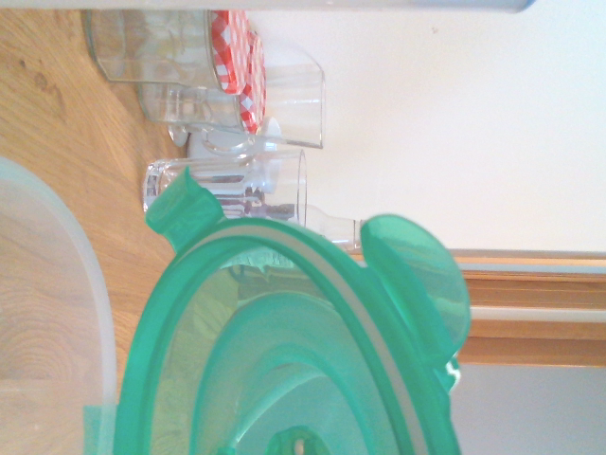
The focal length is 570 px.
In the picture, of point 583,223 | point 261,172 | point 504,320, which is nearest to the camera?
point 261,172

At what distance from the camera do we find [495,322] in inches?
74.59

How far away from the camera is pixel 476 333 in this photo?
1.905m

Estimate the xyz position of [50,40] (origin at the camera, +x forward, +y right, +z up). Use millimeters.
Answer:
(335, -147, 105)

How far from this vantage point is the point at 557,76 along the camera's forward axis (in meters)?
0.560

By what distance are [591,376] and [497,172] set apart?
145.6 centimetres

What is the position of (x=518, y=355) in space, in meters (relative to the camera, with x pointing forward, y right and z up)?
(1.862, 0.687, -0.429)

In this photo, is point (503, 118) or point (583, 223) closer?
point (503, 118)

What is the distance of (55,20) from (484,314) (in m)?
1.744

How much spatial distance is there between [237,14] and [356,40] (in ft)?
0.522

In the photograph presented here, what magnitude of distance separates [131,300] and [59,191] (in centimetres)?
14.5

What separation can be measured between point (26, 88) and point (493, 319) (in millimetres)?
1799

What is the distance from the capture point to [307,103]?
533 mm

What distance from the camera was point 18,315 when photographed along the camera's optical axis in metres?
0.304

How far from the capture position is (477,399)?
77.19 inches

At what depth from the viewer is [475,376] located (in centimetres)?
197.1

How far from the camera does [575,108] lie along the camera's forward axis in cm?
61.1

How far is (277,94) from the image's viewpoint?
0.534 meters

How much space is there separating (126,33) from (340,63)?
0.230 metres

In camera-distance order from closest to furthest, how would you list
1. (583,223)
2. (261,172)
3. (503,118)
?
(261,172), (503,118), (583,223)

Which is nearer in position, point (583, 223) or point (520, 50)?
point (520, 50)

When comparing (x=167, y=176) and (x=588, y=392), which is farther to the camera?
(x=588, y=392)

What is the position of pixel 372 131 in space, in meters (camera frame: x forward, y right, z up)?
(0.682, 0.080, 0.108)
